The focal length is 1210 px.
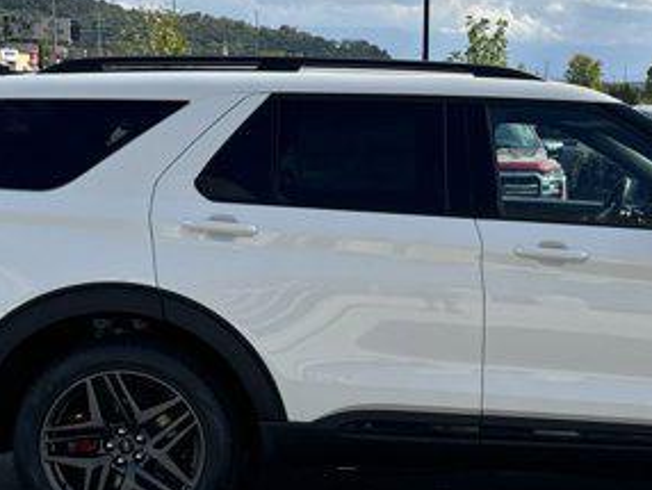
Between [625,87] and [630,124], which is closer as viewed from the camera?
[630,124]

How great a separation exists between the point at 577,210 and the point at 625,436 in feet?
2.83

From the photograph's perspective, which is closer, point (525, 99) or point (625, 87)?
point (525, 99)

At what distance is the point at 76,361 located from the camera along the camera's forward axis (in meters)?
4.70

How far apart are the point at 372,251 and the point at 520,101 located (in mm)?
821

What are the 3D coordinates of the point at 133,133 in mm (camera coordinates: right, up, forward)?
(-722, 418, 4777)

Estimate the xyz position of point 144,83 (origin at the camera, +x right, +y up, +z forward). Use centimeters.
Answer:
(-69, 62, 485)

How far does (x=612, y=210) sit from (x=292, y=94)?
1.30m

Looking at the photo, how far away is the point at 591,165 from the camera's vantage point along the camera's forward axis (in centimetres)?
454

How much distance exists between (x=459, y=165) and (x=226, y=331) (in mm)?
1072

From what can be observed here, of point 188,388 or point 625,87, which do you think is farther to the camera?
point 625,87

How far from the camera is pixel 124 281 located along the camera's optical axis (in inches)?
182

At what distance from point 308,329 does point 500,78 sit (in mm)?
1253

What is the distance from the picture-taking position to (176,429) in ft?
15.5

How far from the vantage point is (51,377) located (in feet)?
15.5

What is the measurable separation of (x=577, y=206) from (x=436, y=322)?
2.25ft

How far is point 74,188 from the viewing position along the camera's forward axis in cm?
475

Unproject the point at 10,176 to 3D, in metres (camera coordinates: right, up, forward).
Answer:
(-1.19, 0.25, 4.82)

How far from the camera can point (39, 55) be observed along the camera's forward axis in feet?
201

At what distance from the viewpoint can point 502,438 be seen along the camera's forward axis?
4.45 meters

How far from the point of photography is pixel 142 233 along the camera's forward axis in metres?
4.64
